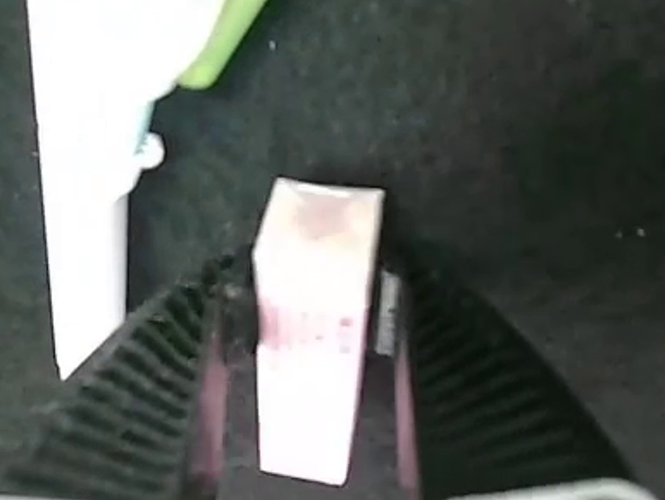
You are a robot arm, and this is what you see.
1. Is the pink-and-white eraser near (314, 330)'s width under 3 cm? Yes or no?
Yes
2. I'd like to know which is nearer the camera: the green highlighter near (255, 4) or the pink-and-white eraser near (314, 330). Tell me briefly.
The green highlighter, I think.
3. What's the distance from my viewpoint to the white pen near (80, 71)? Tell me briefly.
Looks like 10.6 cm.
